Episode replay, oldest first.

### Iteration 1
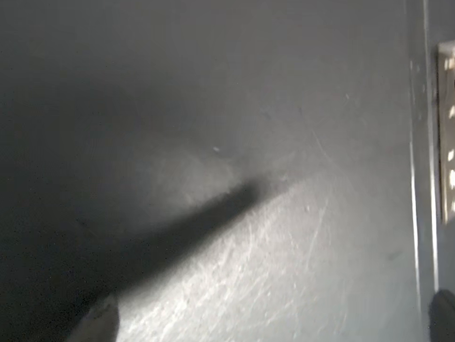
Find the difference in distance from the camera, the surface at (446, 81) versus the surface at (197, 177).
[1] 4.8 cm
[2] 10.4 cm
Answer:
1
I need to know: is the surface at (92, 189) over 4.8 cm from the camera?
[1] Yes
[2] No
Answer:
1
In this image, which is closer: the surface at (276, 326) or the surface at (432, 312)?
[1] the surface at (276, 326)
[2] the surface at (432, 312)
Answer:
2

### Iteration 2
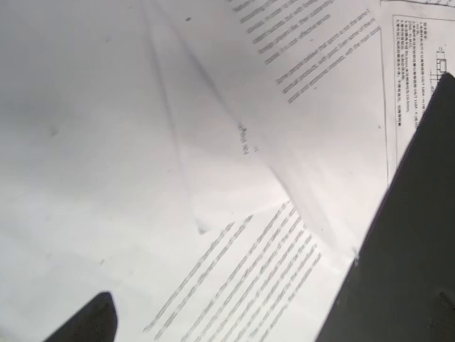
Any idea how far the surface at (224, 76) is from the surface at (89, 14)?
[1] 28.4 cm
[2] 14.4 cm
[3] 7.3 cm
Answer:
3
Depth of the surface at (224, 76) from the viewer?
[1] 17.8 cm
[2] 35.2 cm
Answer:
1

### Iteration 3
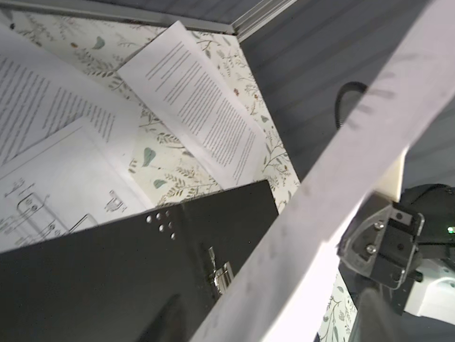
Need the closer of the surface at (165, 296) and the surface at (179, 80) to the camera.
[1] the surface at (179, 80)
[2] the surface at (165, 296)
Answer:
2
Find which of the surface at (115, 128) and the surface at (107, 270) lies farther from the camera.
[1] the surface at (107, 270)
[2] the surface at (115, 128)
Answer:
2
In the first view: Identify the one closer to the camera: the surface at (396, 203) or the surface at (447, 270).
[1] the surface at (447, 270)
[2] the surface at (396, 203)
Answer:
2

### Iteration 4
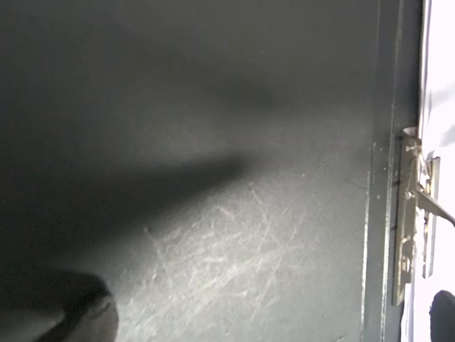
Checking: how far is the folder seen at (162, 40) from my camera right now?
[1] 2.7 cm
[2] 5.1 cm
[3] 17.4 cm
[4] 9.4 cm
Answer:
4
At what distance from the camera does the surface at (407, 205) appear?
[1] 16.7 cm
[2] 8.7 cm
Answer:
1
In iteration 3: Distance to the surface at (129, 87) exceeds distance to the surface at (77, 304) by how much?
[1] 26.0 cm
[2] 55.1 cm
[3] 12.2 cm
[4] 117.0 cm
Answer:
3
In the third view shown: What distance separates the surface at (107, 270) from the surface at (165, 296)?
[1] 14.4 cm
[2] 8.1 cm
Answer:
2
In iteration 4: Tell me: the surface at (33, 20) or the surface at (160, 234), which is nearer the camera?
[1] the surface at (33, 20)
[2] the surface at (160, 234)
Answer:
1
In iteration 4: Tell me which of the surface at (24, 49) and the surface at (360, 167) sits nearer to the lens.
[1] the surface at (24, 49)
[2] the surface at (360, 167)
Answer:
1
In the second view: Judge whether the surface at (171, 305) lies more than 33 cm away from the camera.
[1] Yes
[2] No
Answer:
2
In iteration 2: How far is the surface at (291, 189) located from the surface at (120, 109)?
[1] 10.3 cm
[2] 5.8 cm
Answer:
1
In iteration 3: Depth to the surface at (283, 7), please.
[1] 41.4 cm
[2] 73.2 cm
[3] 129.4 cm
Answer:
2
